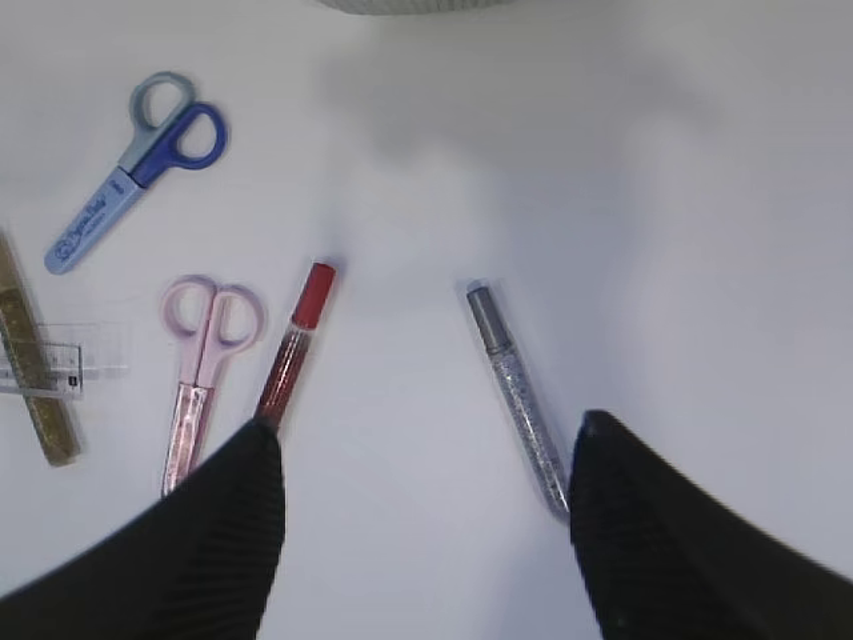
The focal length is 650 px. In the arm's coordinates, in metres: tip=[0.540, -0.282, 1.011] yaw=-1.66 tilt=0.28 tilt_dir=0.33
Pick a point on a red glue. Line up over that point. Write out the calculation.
Red glue: at (295, 347)
Spot straight below the gripper: (463, 273)
Error right in the picture ≈ -0.085 m
Error up in the picture ≈ -0.037 m
Picture right, in the arm's axes = (cos(yaw), sin(yaw)) = (cos(-1.66), sin(-1.66)) = (-0.089, -0.996)
Picture up, in the arm's axes = (-sin(yaw), cos(yaw)) = (0.996, -0.089)
Move = error right × picture right + error up × picture up = -0.085 × (-0.089, -0.996) + (-0.037) × (0.996, -0.089) = (-0.029, 0.088) m
Goal = tip + move = (0.540, -0.282) + (-0.029, 0.088) = (0.511, -0.194) m
Length of the move = √((-0.029)² + 0.088²) = 0.093 m
Lined up already (within 0.02 m)? 0.093 ≥ 0.02, so no
